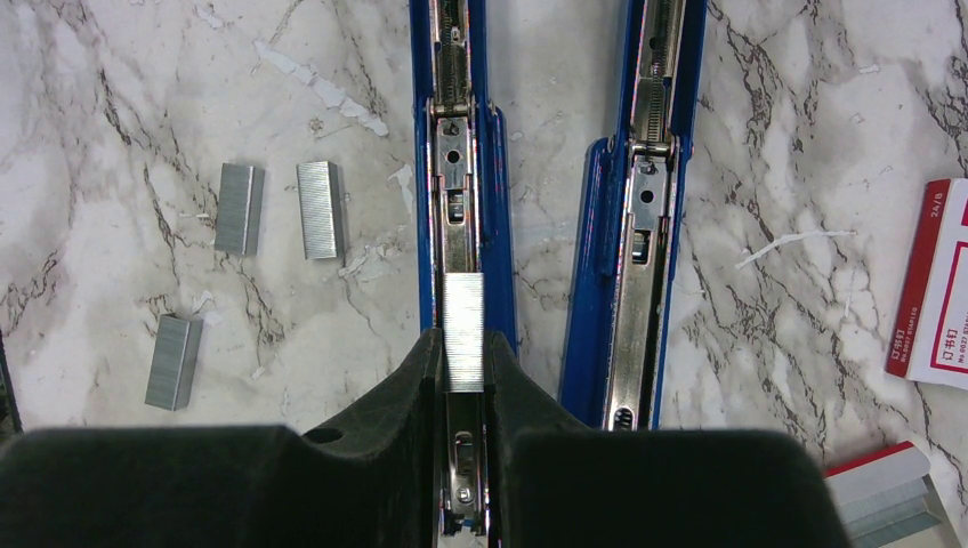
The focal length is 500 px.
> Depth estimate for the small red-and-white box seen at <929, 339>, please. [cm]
The depth is 16.3 cm.
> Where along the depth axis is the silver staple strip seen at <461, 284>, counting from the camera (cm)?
Somewhere near 14.6 cm.
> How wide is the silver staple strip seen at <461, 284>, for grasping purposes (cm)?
The silver staple strip seen at <461, 284>: about 1.1 cm.
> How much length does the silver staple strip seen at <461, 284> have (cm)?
Approximately 3.4 cm.
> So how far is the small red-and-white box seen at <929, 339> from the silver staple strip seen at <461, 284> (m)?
About 0.157 m, straight-line.
